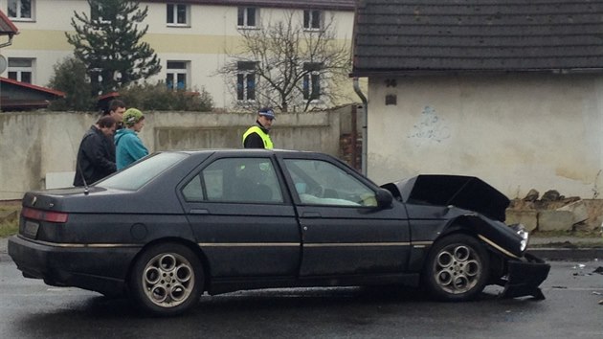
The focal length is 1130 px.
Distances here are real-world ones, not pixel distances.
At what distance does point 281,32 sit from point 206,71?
27.6ft

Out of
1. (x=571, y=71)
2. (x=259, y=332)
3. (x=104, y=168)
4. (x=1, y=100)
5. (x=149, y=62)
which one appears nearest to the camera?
(x=259, y=332)

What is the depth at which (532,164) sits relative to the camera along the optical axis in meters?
18.6

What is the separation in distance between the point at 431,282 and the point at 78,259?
10.4 feet

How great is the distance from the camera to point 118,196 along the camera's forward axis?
9094 mm

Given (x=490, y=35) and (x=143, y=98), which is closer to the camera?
(x=490, y=35)

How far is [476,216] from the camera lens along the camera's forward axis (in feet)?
33.4

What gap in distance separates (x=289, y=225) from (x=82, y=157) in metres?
3.62

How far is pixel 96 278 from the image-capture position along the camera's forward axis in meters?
8.90

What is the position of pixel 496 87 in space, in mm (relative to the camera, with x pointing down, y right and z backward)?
(-1348, 3208, -18562)

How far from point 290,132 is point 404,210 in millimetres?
13954

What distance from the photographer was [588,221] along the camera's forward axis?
53.6 feet

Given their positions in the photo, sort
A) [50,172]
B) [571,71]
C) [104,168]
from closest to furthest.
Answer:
[104,168] < [571,71] < [50,172]

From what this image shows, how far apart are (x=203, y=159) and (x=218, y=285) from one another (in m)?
1.08

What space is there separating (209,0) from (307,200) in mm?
43956

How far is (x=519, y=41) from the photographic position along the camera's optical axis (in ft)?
60.8

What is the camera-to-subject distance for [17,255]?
9.35m

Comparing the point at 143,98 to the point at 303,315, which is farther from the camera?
the point at 143,98

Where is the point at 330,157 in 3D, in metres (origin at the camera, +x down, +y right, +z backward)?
(-0.11, 0.26, -10.12)

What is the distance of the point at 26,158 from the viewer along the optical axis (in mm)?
22609

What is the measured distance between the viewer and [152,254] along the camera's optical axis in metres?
9.05

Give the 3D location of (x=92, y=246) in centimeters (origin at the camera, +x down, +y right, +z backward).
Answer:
(61, -165, -887)

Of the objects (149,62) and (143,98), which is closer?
(143,98)
